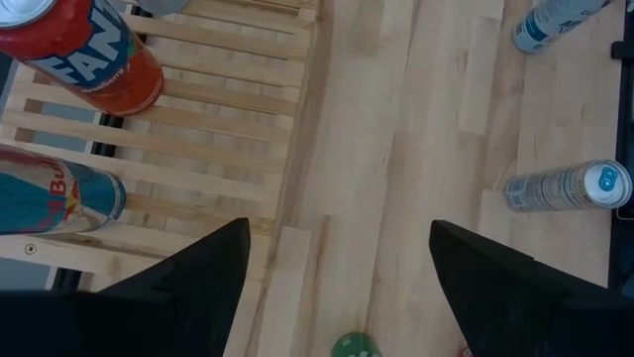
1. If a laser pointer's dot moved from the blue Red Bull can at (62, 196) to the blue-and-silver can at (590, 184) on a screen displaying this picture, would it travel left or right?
right
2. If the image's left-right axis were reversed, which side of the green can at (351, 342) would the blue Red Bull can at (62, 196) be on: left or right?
right
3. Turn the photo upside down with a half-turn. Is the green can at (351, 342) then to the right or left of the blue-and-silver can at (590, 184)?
right
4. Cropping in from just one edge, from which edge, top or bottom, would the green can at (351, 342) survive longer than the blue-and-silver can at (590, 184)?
top
